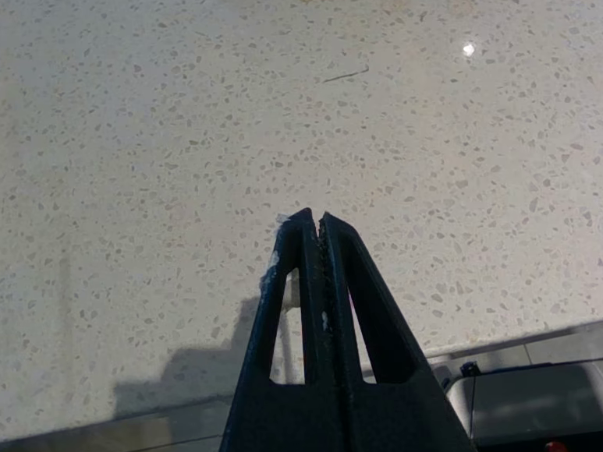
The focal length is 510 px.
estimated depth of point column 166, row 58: 28.8 cm
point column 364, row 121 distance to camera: 26.7 cm
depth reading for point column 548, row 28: 28.7 cm
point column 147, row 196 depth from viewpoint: 25.4 cm
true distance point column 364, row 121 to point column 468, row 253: 8.6 cm
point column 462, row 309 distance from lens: 22.7 cm
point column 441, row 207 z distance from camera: 24.6 cm
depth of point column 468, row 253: 23.7 cm
